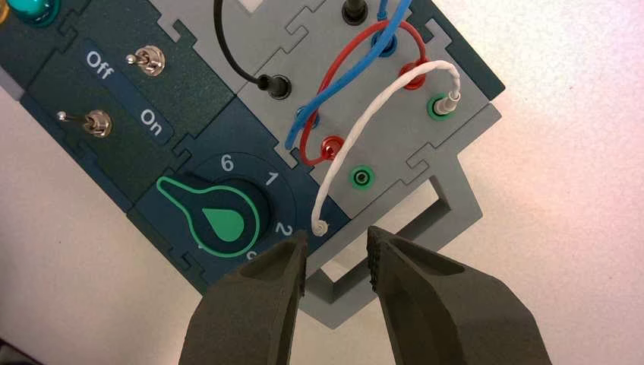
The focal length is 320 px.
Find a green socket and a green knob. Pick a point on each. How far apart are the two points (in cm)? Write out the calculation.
Green socket: at (432, 112), depth ≈ 17.4 cm
Green knob: at (220, 220), depth ≈ 18.0 cm
Offset in the image plane ≈ 13.0 cm
Depth offset = 18.0 - 17.4 = 0.6 cm
Total distance = sqrt(offset in the image plane^2 + depth offset^2) = sqrt(13.0^2 + 0.6^2) = 13.0 cm
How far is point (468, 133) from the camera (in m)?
0.175
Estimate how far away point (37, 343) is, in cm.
35.6
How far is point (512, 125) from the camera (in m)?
0.251
